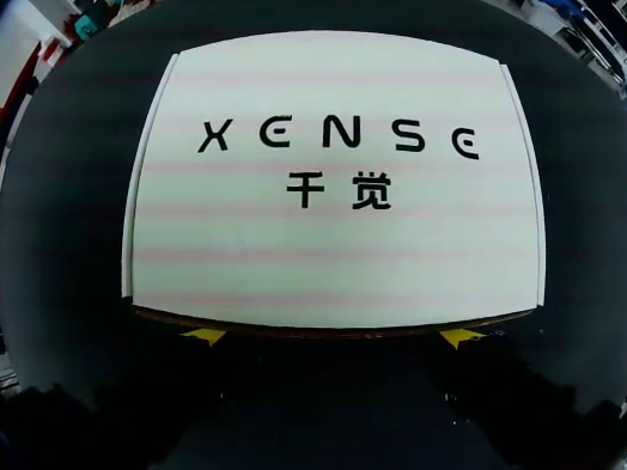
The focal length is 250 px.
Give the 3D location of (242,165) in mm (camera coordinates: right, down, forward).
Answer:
(-24, -23, 80)

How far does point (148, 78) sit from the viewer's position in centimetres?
15.2

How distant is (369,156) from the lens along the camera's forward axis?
8.0cm

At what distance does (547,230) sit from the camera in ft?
0.390

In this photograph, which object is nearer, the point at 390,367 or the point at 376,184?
the point at 376,184

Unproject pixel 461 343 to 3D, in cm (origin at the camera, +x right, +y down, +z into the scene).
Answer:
(4.9, 3.7, 6.9)

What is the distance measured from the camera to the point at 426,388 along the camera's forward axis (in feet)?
0.382

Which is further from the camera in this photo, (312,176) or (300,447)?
(300,447)

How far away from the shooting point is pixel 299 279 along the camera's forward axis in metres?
0.077

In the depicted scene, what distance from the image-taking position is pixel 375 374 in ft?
0.392

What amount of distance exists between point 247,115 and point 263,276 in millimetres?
56

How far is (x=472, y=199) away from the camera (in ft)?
0.259

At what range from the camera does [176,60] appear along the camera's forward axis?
0.084m

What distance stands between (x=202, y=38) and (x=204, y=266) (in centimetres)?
20.0

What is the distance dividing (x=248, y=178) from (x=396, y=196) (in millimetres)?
49

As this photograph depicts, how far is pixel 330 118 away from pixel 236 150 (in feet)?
0.112

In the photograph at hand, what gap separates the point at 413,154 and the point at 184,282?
0.090 m

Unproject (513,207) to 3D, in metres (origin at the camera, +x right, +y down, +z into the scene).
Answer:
(0.081, -0.011, 0.079)

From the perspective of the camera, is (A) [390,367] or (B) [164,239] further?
(A) [390,367]

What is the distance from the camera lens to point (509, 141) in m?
0.081

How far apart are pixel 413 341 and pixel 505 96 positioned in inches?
5.41
